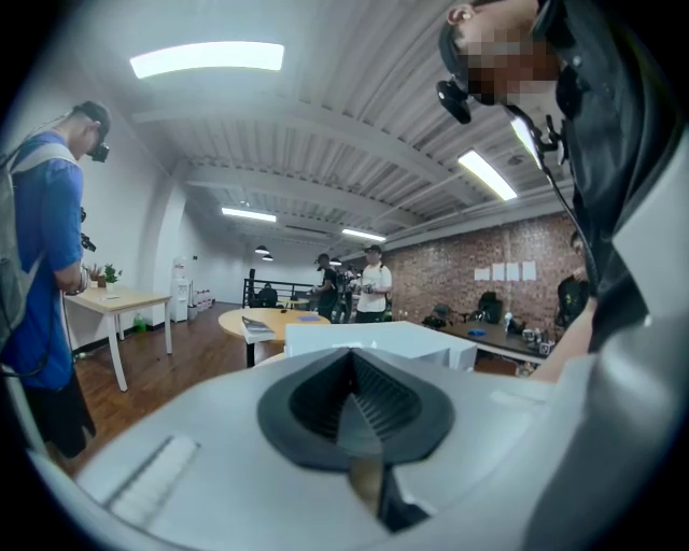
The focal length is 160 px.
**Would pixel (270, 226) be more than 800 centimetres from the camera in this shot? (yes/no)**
no

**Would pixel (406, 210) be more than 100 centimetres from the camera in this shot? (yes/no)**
yes

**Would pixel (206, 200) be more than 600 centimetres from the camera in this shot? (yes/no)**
no

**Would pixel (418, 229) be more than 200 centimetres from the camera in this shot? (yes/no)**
yes

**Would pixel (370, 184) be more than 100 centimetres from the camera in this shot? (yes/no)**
yes

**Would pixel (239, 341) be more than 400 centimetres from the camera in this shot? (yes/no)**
no

